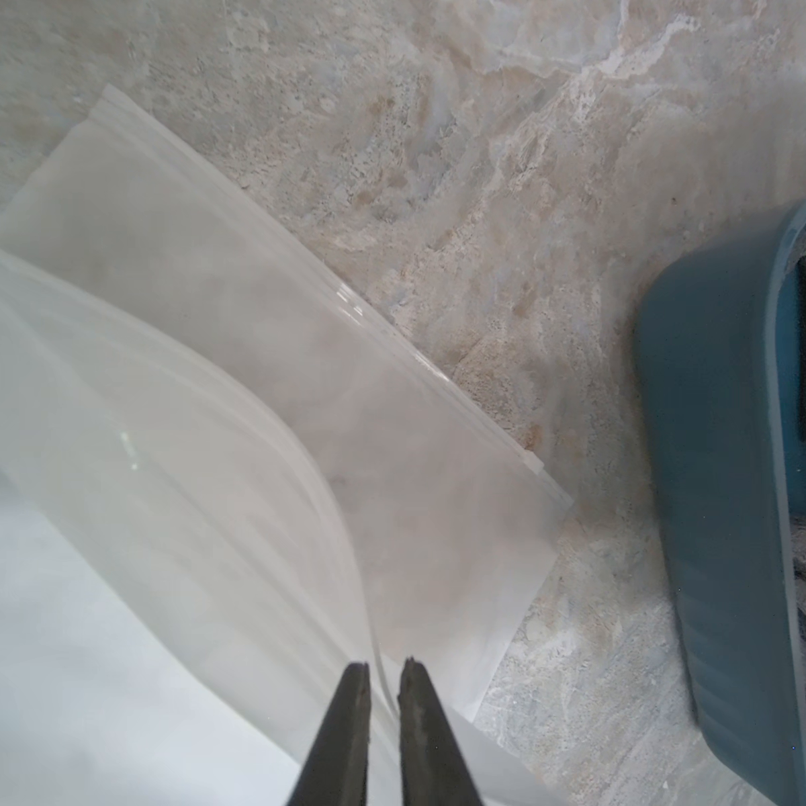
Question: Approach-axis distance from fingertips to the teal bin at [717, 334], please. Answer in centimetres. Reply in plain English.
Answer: The forward distance from the fingertips along the tool axis to the teal bin at [717, 334] is 12.5 cm.

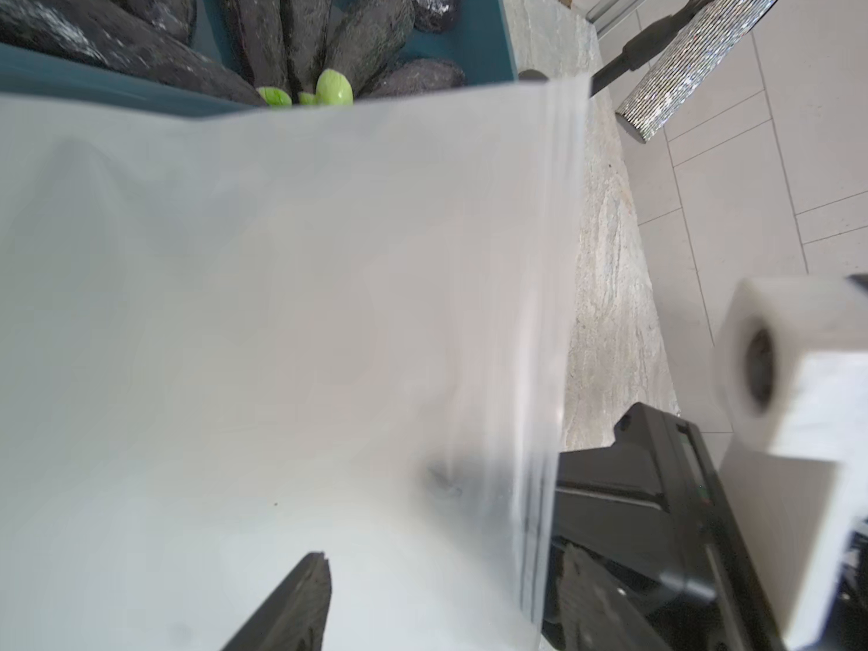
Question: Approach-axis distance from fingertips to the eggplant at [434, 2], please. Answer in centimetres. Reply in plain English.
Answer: The forward distance from the fingertips along the tool axis to the eggplant at [434, 2] is 37.0 cm.

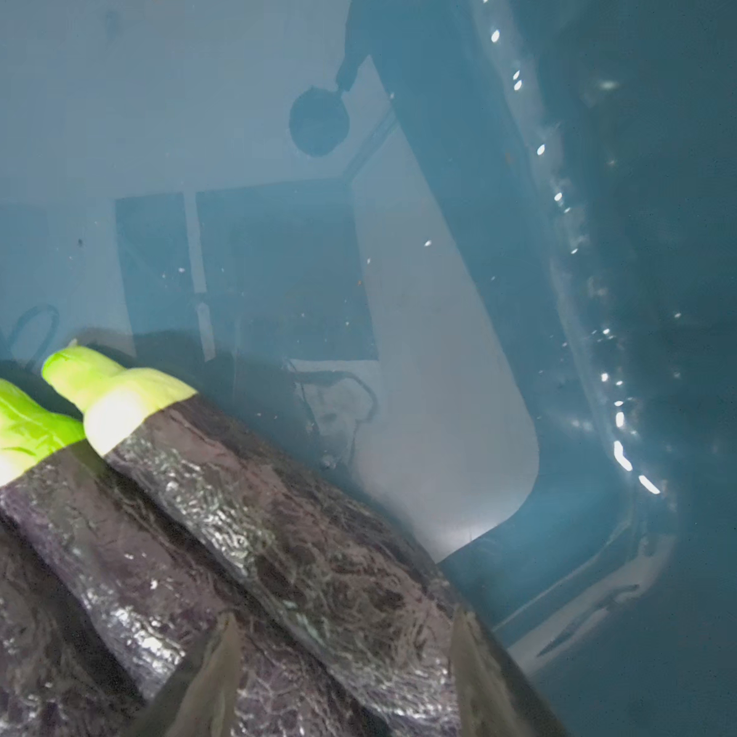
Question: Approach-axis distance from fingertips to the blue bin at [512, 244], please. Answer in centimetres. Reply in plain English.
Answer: The forward distance from the fingertips along the tool axis to the blue bin at [512, 244] is 9.2 cm.

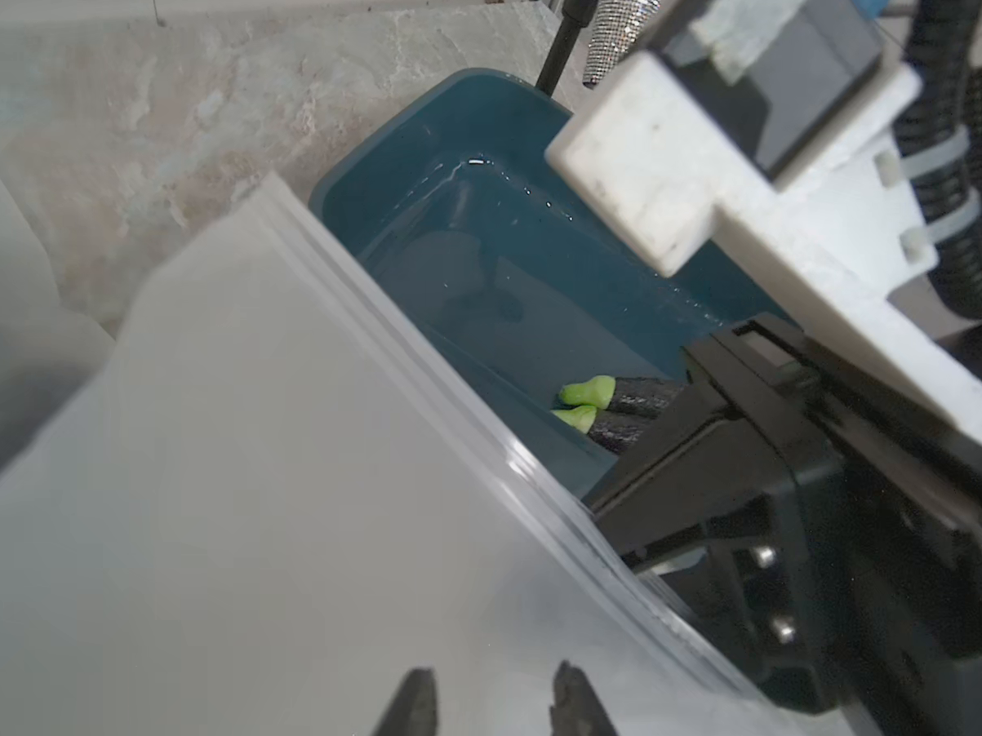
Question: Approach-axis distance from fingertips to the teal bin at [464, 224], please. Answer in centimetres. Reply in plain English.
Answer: The forward distance from the fingertips along the tool axis to the teal bin at [464, 224] is 35.0 cm.

